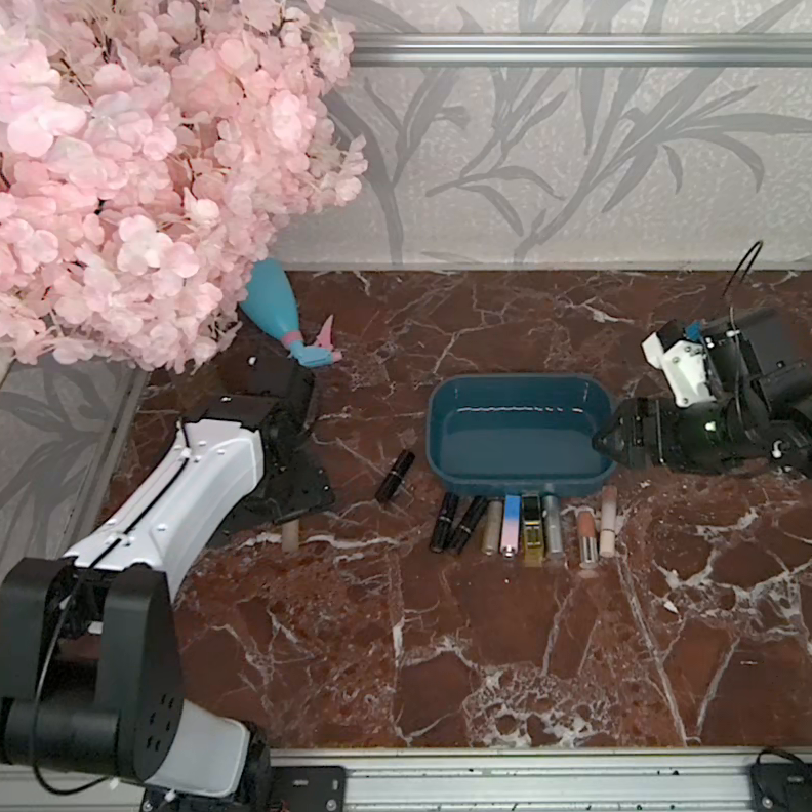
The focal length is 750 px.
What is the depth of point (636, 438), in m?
0.694
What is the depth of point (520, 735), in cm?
79.6
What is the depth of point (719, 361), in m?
0.639
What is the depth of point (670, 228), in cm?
122.0
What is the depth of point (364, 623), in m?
0.875
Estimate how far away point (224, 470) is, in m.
0.575
